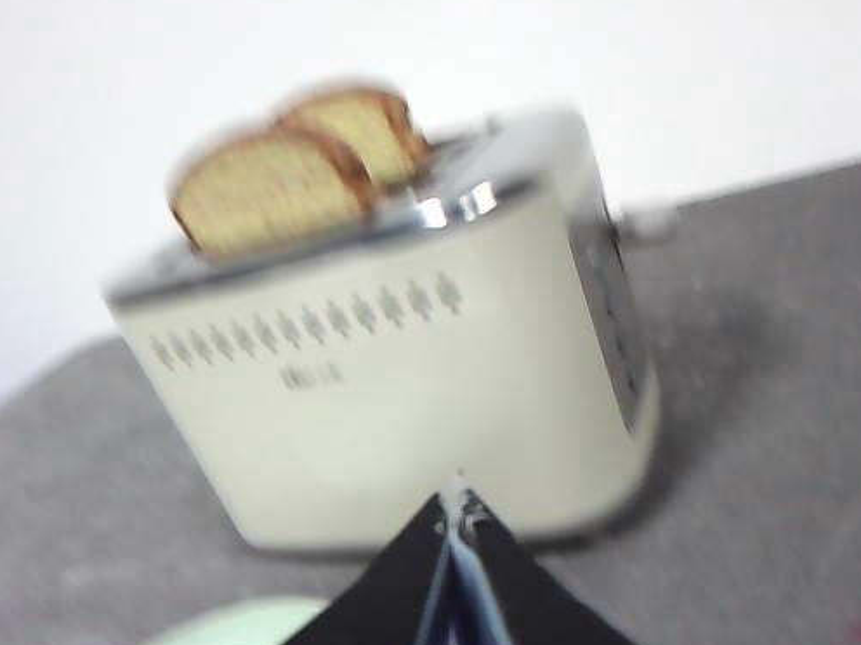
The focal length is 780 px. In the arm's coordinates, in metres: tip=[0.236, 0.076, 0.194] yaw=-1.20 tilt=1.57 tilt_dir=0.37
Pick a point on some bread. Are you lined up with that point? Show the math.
Bread: at (280, 182)
Where the gripper would land if lowered vertically: below the picture
Offset right in the picture ≈ -0.066 m
Offset up in the picture ≈ 0.234 m
Picture right, in the arm's axes = (cos(yaw), sin(yaw)) = (cos(-1.20), sin(-1.20)) = (0.362, -0.932)
Picture up, in the arm's axes = (-sin(yaw), cos(yaw)) = (0.932, 0.362)
Move = offset right · picture right + offset up · picture up = -0.066 · (0.362, -0.932) + 0.234 · (0.932, 0.362) = (0.194, 0.146) m
Target = tip + move = (0.236, 0.076) + (0.194, 0.146) = (0.430, 0.222) m
Length of the move = √(0.194² + 0.146²) = 0.243 m
Lined up (within 0.02 m)? 0.243 ≥ 0.02, so no
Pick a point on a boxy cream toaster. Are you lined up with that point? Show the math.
Boxy cream toaster: at (434, 338)
Where the gripper would land if lowered vertically: below the picture
Offset right in the picture ≈ -0.020 m
Offset up in the picture ≈ 0.198 m
Picture right, in the arm's axes = (cos(yaw), sin(yaw)) = (cos(-1.20), sin(-1.20)) = (0.362, -0.932)
Picture up, in the arm's axes = (-sin(yaw), cos(yaw)) = (0.932, 0.362)
Move = offset right · picture right + offset up · picture up = -0.020 · (0.362, -0.932) + 0.198 · (0.932, 0.362) = (0.177, 0.090) m
Target = tip + move = (0.236, 0.076) + (0.177, 0.090) = (0.413, 0.166) m
Length of the move = √(0.177² + 0.090²) = 0.199 m
Lined up (within 0.02 m)? 0.199 ≥ 0.02, so no
